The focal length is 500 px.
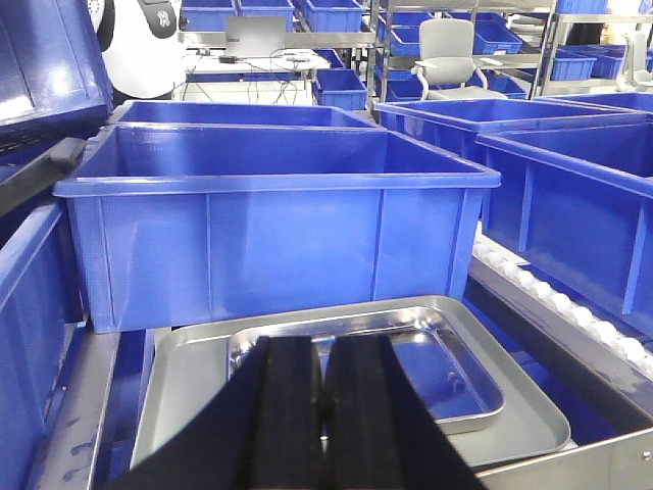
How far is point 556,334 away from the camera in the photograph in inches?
20.67

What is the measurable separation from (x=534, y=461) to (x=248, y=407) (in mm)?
338

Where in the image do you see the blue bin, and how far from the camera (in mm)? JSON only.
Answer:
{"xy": [277, 235], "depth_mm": 550}

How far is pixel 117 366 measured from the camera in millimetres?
519

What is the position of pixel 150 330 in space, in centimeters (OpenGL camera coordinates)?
(-17.9, -11.6, -55.3)

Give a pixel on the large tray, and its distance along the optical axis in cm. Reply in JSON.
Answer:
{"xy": [531, 419], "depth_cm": 43.3}

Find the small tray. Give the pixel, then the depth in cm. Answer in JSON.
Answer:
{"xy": [429, 369], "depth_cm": 51.5}

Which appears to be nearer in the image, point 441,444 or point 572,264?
point 441,444

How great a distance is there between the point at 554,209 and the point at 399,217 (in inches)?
9.49

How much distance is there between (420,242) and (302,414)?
52.9 centimetres

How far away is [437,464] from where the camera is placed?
7.4cm

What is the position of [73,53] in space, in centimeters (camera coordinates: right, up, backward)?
(-32.8, 23.1, -69.5)

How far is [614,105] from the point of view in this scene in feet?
4.091

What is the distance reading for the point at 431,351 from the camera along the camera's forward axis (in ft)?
1.775

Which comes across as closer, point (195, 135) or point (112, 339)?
point (112, 339)

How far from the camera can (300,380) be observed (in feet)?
0.315

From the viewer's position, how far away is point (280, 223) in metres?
0.546

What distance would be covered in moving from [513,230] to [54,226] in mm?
610

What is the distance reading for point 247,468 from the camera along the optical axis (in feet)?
0.245

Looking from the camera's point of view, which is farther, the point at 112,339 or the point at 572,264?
the point at 572,264
